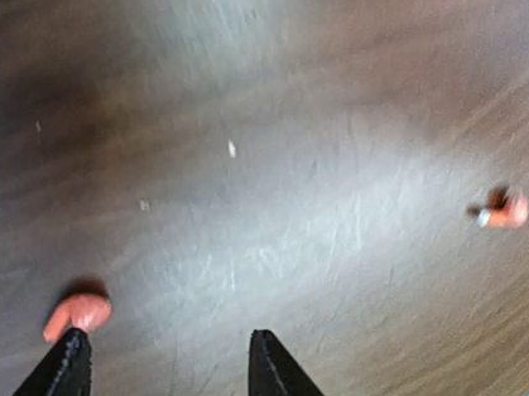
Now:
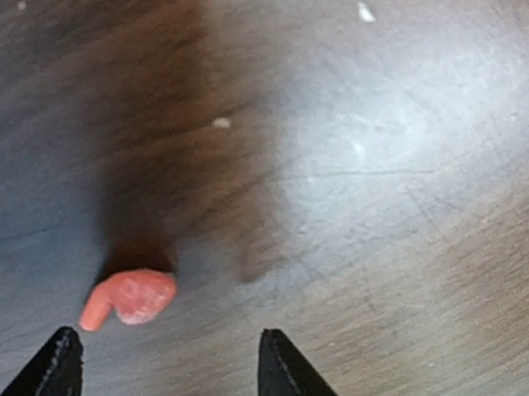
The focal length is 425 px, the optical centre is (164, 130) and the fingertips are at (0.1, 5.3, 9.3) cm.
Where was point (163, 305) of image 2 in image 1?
[103, 321]
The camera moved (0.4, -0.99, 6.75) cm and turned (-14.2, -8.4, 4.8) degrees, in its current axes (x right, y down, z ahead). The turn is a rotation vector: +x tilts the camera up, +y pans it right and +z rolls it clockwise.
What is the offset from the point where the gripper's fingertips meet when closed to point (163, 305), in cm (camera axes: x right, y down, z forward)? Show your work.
In image 1: (103, 321)
Lens distortion: too large to triangulate
Depth by eye ≈ 10.3 cm
Right of the camera ≈ 0.0 cm
Down from the camera ≈ 4.5 cm
Offset = (right, down, depth) - fingertips = (0.0, 4.5, 10.3) - (0.1, 5.3, 9.3) = (-0.1, -0.8, 1.0) cm
Between the fingers? maybe
